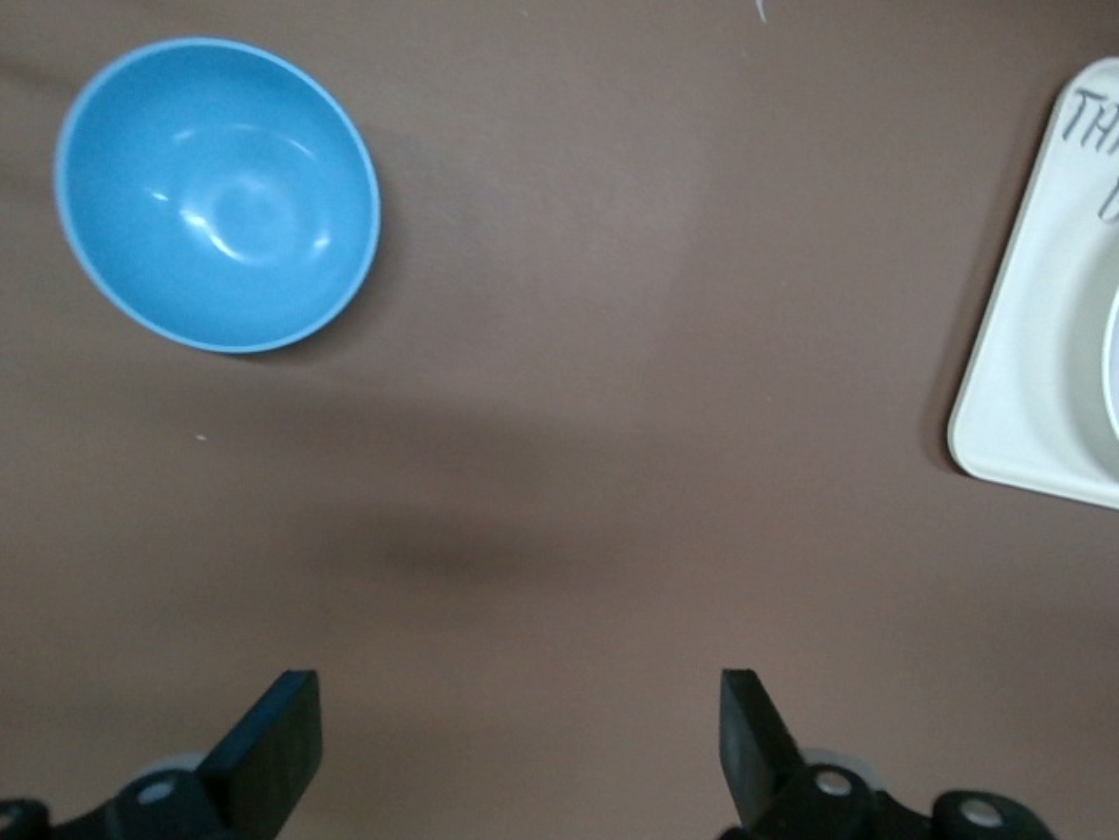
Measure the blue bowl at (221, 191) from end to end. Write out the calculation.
Physical size ≈ 13.4 cm
Endpoints: (111, 300), (323, 89)
Size in the image = √((323 − 111)² + (300 − 89)²) = 299 px
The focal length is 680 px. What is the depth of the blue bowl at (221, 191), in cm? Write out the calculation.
Depth = focal length × physical size ÷ size in the image = 680 × 13.4 ÷ 299 = 30.5 cm
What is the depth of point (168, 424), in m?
0.36
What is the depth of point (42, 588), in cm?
36.9
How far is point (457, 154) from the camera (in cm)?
36.1
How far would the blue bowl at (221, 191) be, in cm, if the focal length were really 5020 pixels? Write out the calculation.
Depth = focal length × physical size ÷ size in the image = 5020 × 13.4 ÷ 299 = 225.0 cm
